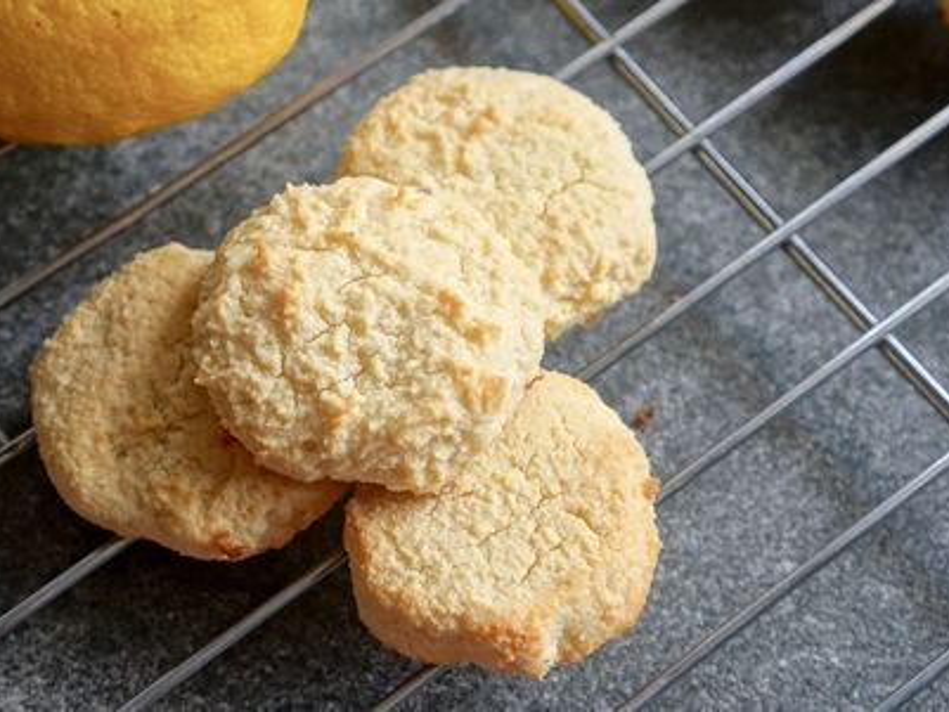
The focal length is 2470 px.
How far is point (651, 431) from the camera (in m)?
0.44
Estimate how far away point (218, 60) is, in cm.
39.7
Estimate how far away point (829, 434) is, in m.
0.44
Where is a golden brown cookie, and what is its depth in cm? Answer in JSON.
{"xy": [368, 334], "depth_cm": 37.7}
